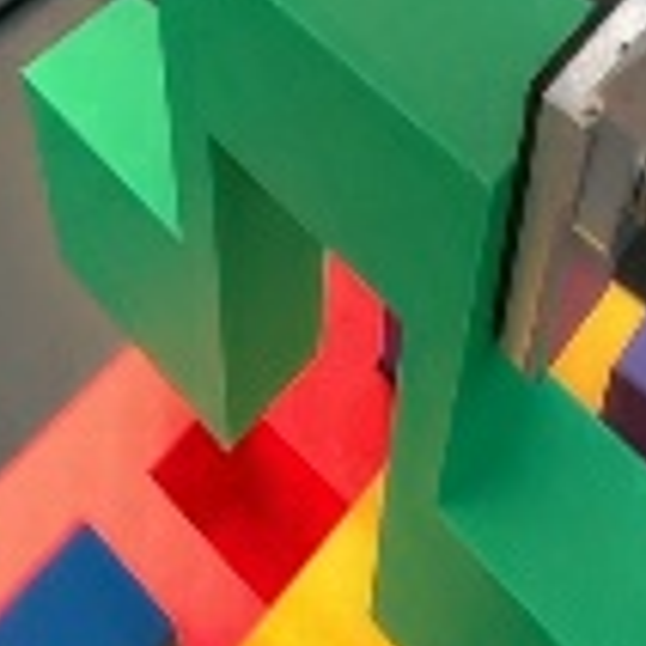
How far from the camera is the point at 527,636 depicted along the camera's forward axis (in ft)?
0.500

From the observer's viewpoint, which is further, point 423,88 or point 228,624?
point 228,624

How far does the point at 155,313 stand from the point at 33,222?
0.730 feet

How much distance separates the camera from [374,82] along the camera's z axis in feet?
0.397

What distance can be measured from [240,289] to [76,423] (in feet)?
0.404

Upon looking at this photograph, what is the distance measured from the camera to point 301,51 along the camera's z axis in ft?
0.420

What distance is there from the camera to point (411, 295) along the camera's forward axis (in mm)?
134

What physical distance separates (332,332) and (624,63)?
0.206 m

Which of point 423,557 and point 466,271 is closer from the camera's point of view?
point 466,271

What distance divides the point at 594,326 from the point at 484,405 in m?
0.131

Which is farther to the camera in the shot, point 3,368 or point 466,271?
point 3,368

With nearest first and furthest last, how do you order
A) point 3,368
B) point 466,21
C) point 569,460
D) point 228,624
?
1. point 466,21
2. point 569,460
3. point 228,624
4. point 3,368

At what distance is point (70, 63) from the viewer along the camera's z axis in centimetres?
20.4

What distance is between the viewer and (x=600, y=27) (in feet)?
0.370

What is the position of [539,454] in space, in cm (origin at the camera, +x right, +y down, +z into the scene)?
(3.7, 1.7, 16.2)

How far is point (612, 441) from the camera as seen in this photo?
164mm

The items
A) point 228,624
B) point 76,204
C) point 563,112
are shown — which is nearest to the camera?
point 563,112

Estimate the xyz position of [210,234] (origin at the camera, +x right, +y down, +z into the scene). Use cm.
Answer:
(-2.0, -1.2, 17.1)

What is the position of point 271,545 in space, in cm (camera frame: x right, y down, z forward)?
(-1.7, 5.5, 31.4)

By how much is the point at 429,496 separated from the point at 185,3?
7.0 centimetres

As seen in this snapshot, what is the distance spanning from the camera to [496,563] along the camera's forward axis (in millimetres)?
153

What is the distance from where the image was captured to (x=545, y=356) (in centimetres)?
13.2
